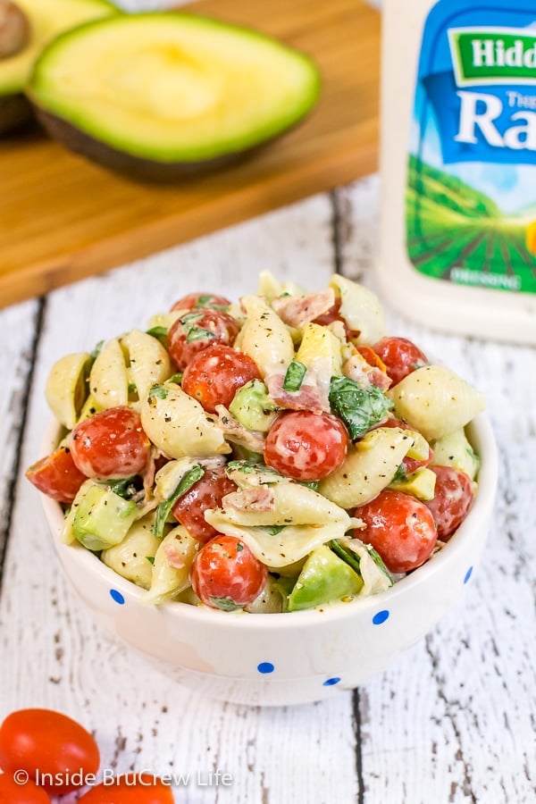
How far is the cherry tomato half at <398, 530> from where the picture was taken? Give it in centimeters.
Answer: 42.8 centimeters
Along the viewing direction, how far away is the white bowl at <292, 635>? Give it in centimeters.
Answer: 42.5 centimeters
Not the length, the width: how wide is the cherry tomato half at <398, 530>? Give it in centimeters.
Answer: 2.2 centimeters
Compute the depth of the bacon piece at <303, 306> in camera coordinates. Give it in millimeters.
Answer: 474 millimeters
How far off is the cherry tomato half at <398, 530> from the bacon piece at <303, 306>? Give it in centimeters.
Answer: 8.1 centimeters
